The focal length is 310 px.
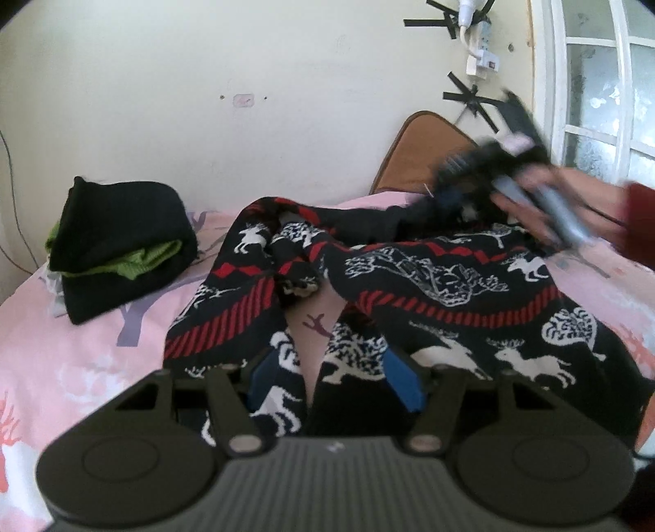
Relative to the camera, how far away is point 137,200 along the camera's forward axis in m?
0.304

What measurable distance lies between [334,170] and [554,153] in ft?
2.113

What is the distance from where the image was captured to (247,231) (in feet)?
1.111

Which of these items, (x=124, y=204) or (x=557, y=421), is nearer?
(x=557, y=421)

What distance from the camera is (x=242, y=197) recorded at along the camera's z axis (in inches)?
20.99

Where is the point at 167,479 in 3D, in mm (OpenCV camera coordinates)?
(-33, 39, 43)

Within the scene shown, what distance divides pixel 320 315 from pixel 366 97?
47.0cm

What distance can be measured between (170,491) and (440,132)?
27.49 inches

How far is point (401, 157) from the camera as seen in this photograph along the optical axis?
1.918 feet

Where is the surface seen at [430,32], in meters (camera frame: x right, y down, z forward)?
(0.203, -0.535, 0.469)

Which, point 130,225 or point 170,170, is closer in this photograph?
point 130,225

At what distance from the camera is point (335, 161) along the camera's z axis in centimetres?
55.8

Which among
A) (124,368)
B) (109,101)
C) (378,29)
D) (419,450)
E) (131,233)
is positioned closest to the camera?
(419,450)

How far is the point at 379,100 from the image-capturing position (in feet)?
1.711

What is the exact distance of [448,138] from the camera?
59.0 centimetres

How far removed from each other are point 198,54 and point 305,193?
345 mm

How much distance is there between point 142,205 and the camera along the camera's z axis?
0.300 meters

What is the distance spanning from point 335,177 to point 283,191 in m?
0.106

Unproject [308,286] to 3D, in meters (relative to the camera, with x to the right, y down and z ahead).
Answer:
(-0.026, 0.005, 0.270)

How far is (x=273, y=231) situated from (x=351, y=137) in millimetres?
302

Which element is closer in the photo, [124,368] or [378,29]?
[124,368]

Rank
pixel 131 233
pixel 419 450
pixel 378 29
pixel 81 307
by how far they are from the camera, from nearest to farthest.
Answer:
pixel 419 450, pixel 81 307, pixel 131 233, pixel 378 29

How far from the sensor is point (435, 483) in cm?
4.6
